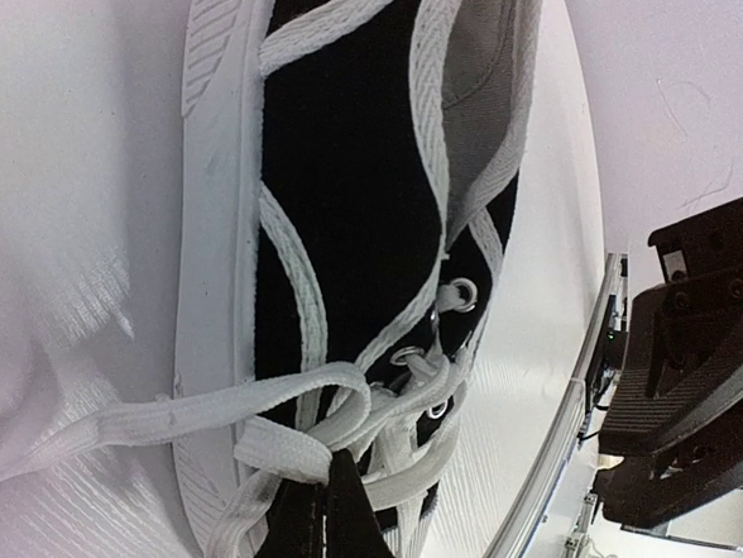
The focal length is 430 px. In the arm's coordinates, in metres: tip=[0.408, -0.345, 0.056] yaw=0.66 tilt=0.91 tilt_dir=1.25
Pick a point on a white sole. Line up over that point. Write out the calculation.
White sole: pixel (219, 204)
Going straight down, the gripper lands at: (217, 417)
Offset right in the image: about -0.017 m
Offset up in the image: about 0.063 m
Image right, in the arm's axes = (cos(yaw), sin(yaw)) = (cos(0.66), sin(0.66)) = (0.790, 0.613)
Image up, in the arm's axes = (-sin(yaw), cos(yaw)) = (-0.613, 0.790)
Move = offset right * image right + offset up * image up = -0.017 * (0.790, 0.613) + 0.063 * (-0.613, 0.790) = (-0.052, 0.039) m
Target = tip + move = (0.408, -0.345) + (-0.052, 0.039) = (0.356, -0.306) m
Distance to move = sqrt((-0.052)^2 + 0.039^2) = 0.065 m
Lined up already (within 0.02 m)? 0.065 >= 0.02, so no
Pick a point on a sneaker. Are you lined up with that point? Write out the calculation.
Sneaker: pixel (351, 179)
Going straight down, the gripper lands at: (217, 417)
Offset right in the image: about -0.005 m (measured parallel to the ground, though from here the point appears right of the landing spot)
Offset up in the image: about 0.066 m
Image right, in the arm's axes = (cos(yaw), sin(yaw)) = (cos(0.66), sin(0.66)) = (0.790, 0.613)
Image up, in the arm's axes = (-sin(yaw), cos(yaw)) = (-0.613, 0.790)
Move = offset right * image right + offset up * image up = -0.005 * (0.790, 0.613) + 0.066 * (-0.613, 0.790) = (-0.044, 0.049) m
Target = tip + move = (0.408, -0.345) + (-0.044, 0.049) = (0.364, -0.296) m
Distance to move = sqrt((-0.044)^2 + 0.049^2) = 0.066 m
Lined up (within 0.02 m)? 0.066 >= 0.02, so no
